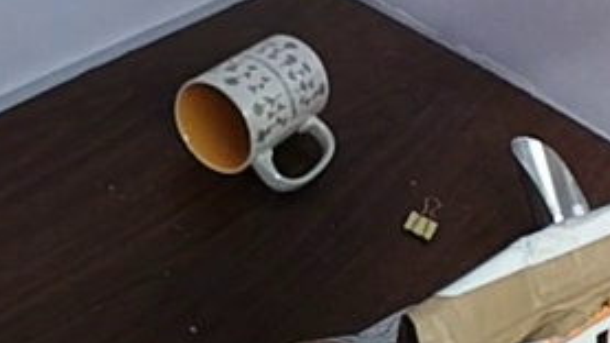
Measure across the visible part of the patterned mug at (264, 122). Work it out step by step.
Real size ≈ 13.4 cm
Edge pixels: (197, 159), (328, 88)
Size in the image = √((328 - 197)² + (159 - 88)²) = 149 px
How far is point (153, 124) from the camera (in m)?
0.691
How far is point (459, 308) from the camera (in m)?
0.214
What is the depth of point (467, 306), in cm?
21.7
